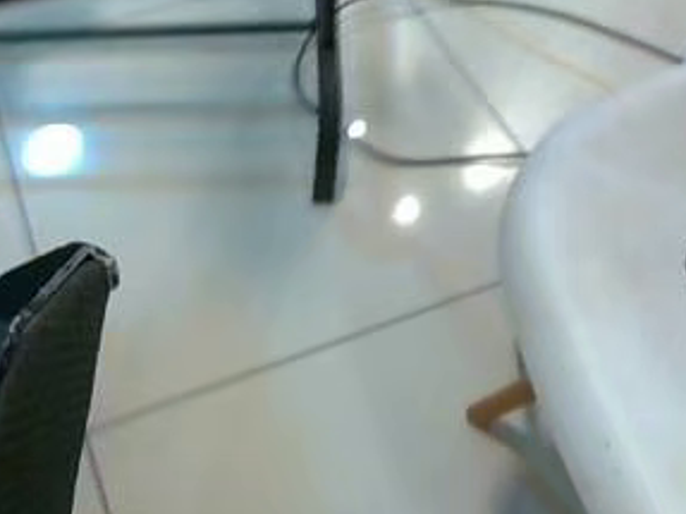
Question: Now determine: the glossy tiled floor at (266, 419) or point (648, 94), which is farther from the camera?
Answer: The glossy tiled floor at (266, 419)

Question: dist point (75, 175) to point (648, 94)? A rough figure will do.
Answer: Roughly 65 cm

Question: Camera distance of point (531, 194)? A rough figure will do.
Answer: Roughly 62 cm

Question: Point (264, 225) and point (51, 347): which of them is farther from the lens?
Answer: Point (264, 225)

